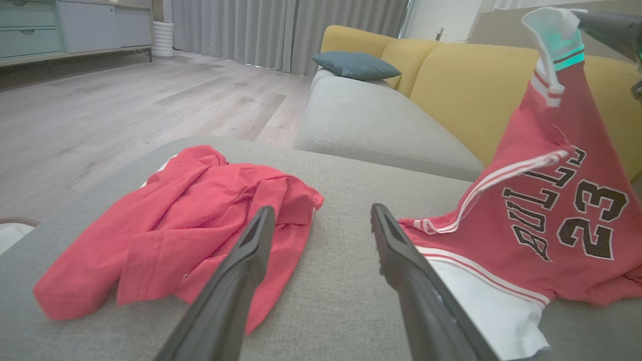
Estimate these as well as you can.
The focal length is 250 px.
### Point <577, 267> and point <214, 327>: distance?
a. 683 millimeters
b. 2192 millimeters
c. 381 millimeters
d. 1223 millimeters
c.

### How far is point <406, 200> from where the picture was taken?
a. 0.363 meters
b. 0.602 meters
a.

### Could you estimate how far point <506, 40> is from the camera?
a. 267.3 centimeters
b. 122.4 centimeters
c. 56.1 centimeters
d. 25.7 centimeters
b.

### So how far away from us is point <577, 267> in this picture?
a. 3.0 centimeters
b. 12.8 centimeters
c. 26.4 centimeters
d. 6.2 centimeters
c.

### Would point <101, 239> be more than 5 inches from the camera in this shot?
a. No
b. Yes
b.

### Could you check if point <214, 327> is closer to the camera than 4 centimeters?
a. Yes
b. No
b.

